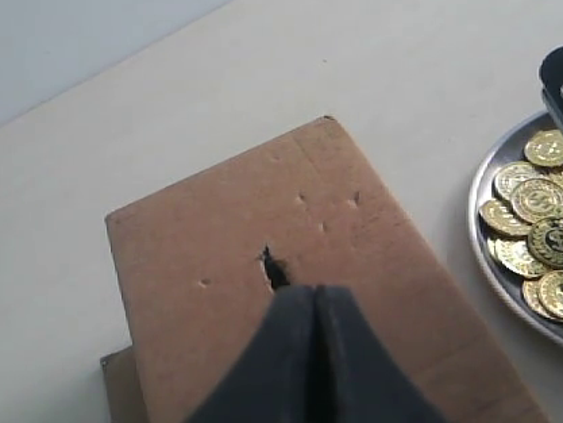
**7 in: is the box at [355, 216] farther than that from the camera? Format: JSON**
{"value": true}

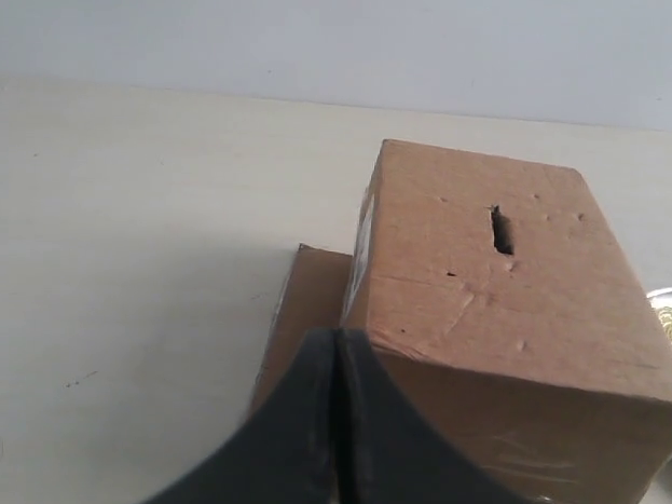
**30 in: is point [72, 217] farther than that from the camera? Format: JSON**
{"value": false}

